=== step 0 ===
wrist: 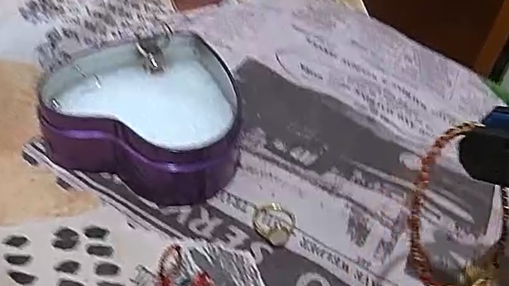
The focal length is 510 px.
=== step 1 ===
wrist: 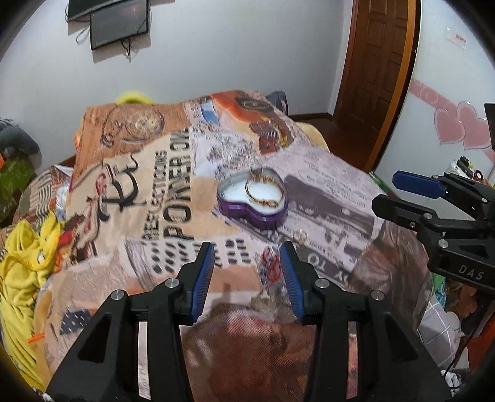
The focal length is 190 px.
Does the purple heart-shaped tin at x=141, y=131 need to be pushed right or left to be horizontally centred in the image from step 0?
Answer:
Right.
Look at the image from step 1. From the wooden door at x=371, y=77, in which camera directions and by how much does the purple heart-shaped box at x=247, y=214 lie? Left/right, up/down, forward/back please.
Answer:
Left by 119.2 centimeters, down by 119.0 centimeters, back by 101.3 centimeters.
